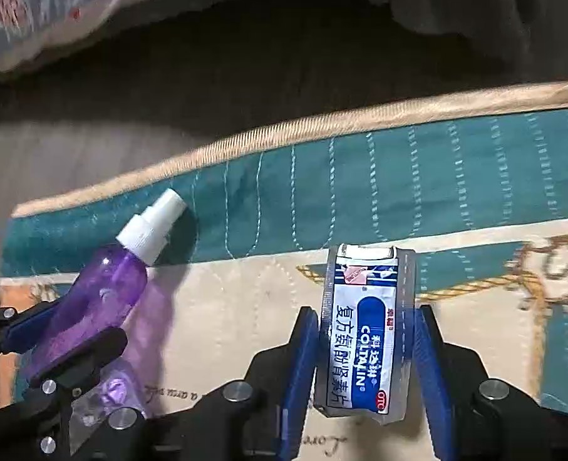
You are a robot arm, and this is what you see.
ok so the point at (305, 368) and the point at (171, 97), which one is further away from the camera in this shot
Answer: The point at (171, 97) sits farther back.
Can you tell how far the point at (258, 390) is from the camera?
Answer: Roughly 3.2 in from the viewpoint.
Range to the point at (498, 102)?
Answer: 5.9 in, roughly.
